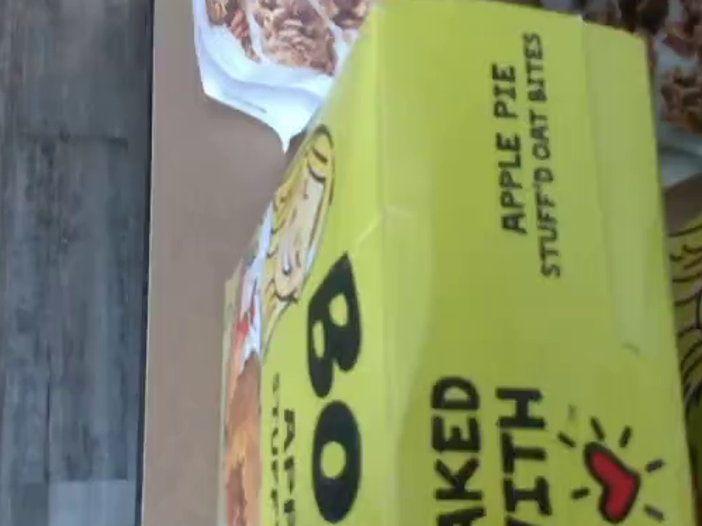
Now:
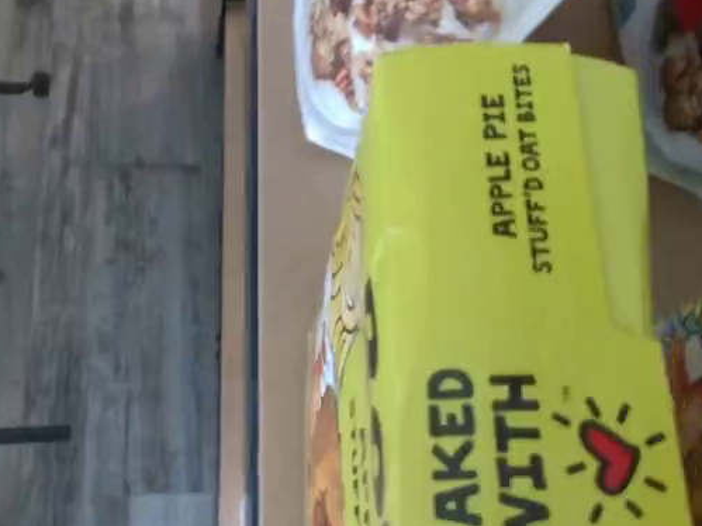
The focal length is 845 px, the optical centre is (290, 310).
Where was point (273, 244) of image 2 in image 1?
[164, 208]
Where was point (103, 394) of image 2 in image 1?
[22, 377]
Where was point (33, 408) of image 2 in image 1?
out of view
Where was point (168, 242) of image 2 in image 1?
[93, 219]
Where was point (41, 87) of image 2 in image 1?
out of view
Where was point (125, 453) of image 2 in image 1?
[46, 439]
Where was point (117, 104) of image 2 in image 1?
[40, 73]
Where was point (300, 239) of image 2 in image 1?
[194, 204]
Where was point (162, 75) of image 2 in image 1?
[89, 44]
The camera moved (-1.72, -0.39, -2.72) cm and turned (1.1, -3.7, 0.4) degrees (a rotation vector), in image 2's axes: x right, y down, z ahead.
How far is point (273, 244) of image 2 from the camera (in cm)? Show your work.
Same point in image 1: (164, 208)
Lens distortion: small
Corrected for the turn = (164, 208) rotated by (-1.1, 3.7, -0.4) degrees = (219, 226)
Parallax in x = 219 - 273 = -54 px
Pixels from centre = 219 - 290 = -71 px
Depth = (focal length * move right - pixels from centre * move ahead) / parallax = (845 * (-1.72) - (-71) * (-2.72)) / (-54) = (-1453.4 - 193.12) / (-54) = -1646.52 / (-54) = 30.5 cm
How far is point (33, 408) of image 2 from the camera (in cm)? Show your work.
Same point in image 1: out of view, so can't triangulate
Estimated depth ~ 100.6 cm
